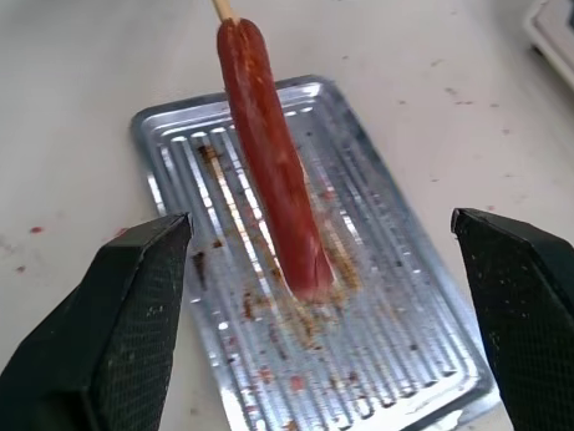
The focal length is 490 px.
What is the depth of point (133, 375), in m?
0.07
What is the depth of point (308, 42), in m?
0.36
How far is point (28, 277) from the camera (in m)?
0.24
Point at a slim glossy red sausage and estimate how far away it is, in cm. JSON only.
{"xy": [269, 168], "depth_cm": 18.0}
